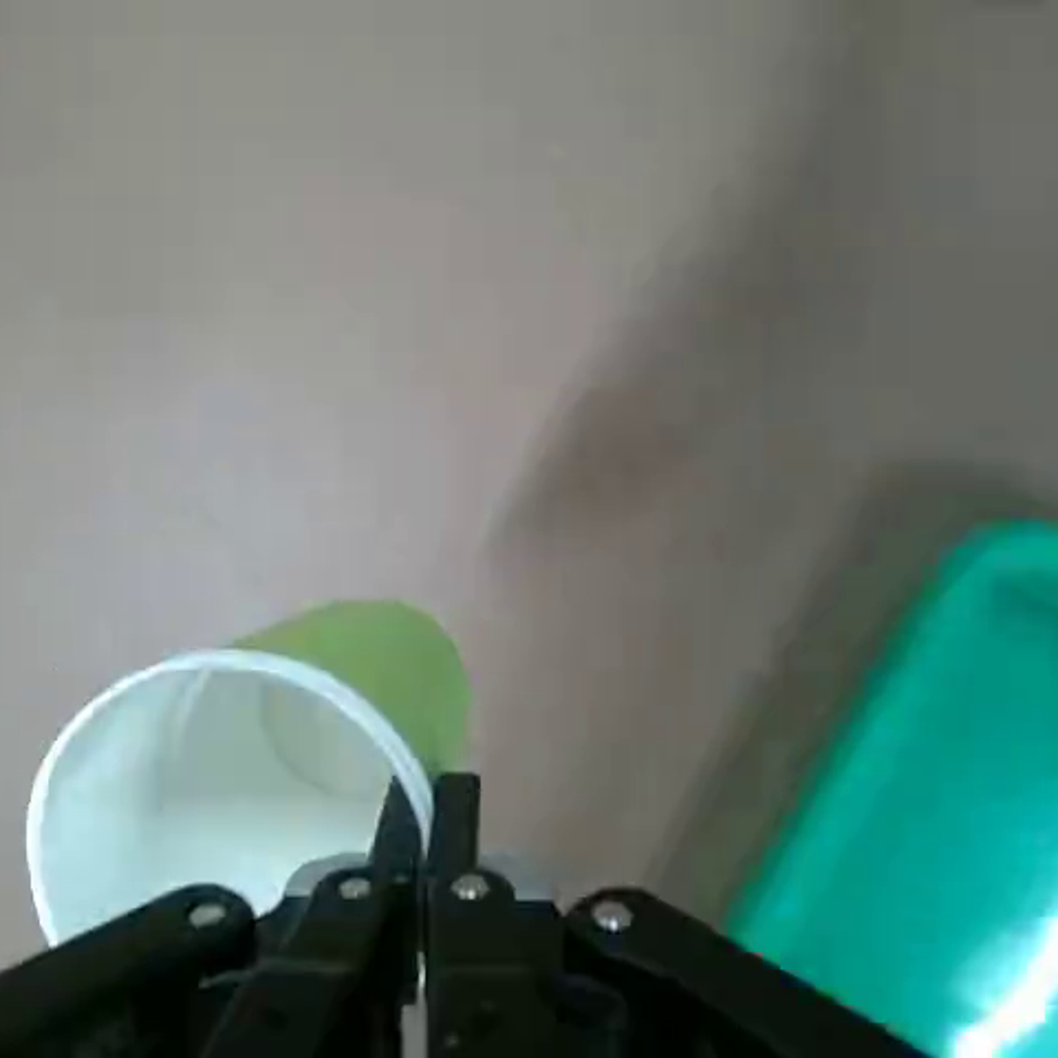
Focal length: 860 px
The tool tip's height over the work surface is 21.0 centimetres.
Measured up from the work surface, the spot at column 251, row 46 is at 0.0 centimetres.
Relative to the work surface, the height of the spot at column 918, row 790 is 1.5 centimetres.
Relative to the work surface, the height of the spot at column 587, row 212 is 0.0 centimetres.
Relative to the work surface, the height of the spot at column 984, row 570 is 3.0 centimetres.
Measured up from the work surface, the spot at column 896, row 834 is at 1.5 centimetres.
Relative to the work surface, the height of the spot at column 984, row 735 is 1.6 centimetres.
